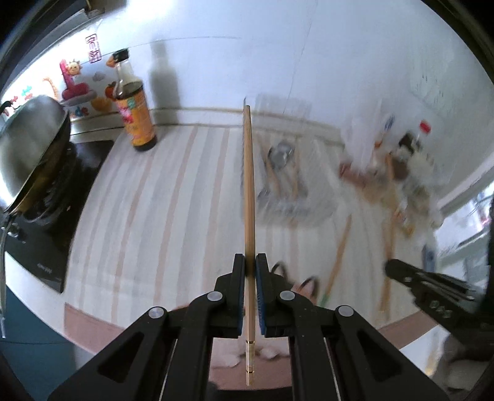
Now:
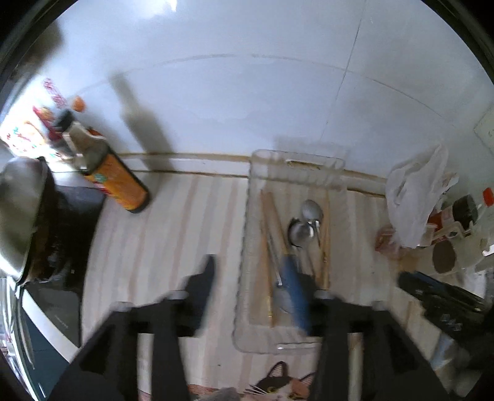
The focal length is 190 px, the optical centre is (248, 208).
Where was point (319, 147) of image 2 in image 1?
[288, 100]
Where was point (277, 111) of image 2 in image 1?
[261, 72]
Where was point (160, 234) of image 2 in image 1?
[166, 162]
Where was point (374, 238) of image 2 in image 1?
[338, 170]
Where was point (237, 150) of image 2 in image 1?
[230, 104]
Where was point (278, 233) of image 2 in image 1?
[262, 159]
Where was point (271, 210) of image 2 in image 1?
[255, 145]
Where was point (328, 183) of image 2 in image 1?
[297, 131]
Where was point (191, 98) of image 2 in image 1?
[208, 61]
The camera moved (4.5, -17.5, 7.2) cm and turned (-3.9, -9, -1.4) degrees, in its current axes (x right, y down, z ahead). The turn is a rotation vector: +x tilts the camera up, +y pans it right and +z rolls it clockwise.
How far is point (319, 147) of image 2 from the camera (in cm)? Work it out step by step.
Match in image 1: (288, 100)
Lens distortion: too large to triangulate
Depth ≈ 26.7 cm
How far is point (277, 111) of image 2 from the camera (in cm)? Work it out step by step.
Match in image 1: (261, 72)
Lens distortion: too large to triangulate
Depth ≈ 21.6 cm
